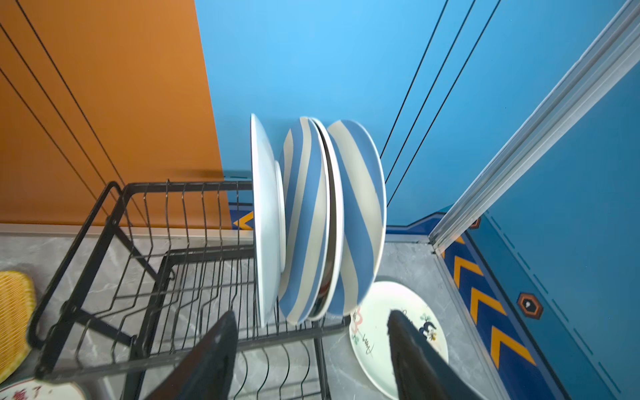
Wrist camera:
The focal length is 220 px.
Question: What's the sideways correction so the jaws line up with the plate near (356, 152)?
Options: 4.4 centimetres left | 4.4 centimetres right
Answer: 4.4 centimetres right

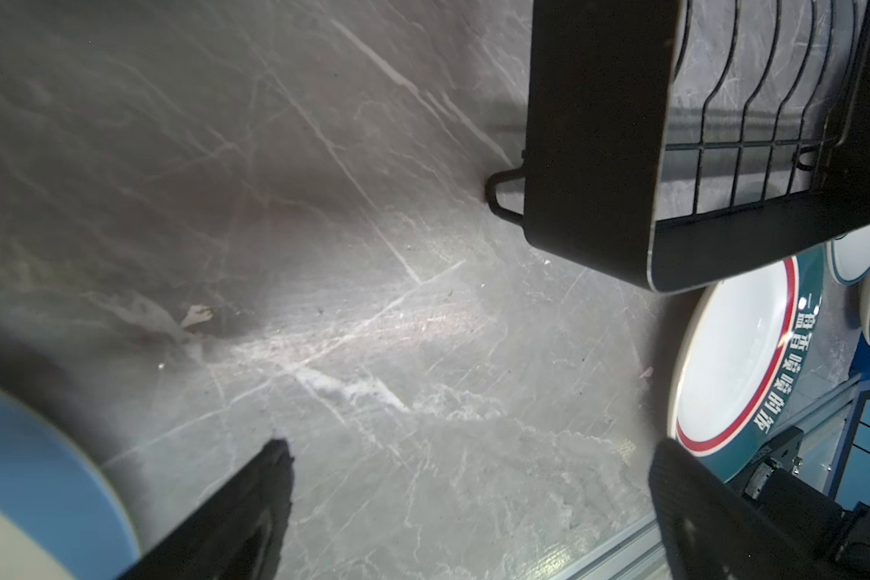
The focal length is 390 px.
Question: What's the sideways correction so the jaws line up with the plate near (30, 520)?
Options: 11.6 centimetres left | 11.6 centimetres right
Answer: 11.6 centimetres left

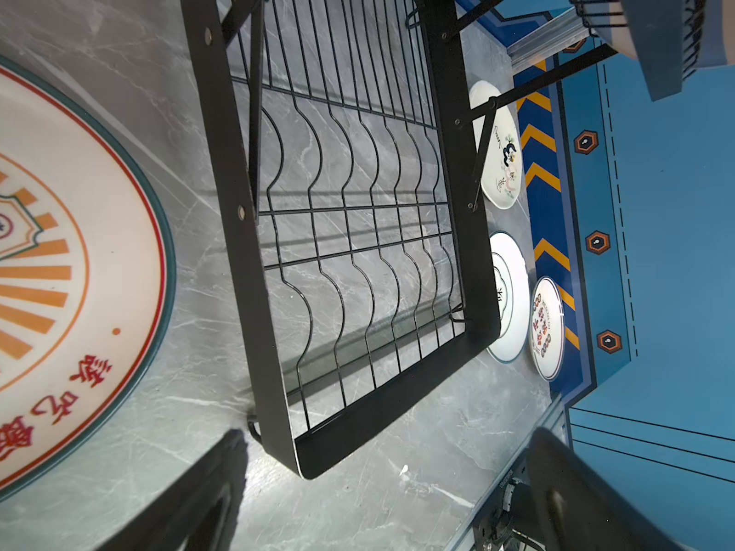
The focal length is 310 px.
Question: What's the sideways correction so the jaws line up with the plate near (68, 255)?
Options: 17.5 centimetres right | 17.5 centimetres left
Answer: 17.5 centimetres left

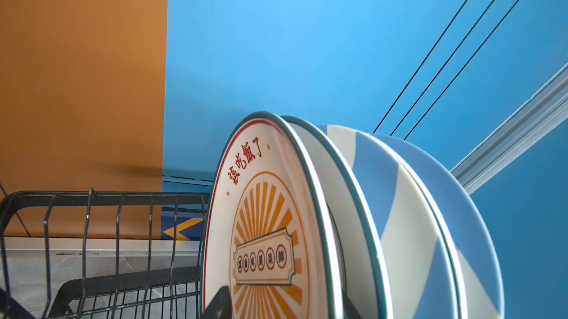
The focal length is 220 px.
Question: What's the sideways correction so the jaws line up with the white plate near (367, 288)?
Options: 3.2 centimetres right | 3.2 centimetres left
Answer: 3.2 centimetres right

